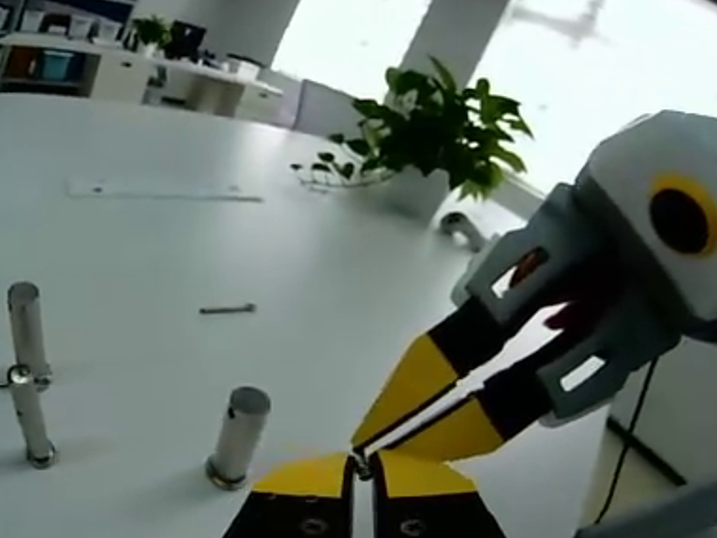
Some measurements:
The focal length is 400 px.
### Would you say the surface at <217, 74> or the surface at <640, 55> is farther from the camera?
For the surface at <217, 74> versus the surface at <640, 55>, the deeper object is the surface at <217, 74>.

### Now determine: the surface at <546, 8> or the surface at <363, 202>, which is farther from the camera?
Of the two, the surface at <546, 8> and the surface at <363, 202>, the farther is the surface at <546, 8>.

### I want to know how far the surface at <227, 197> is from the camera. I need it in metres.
Seen from the camera, the surface at <227, 197> lies at a depth of 0.548 m.

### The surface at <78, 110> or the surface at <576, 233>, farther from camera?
Of the two, the surface at <78, 110> and the surface at <576, 233>, the farther is the surface at <78, 110>.

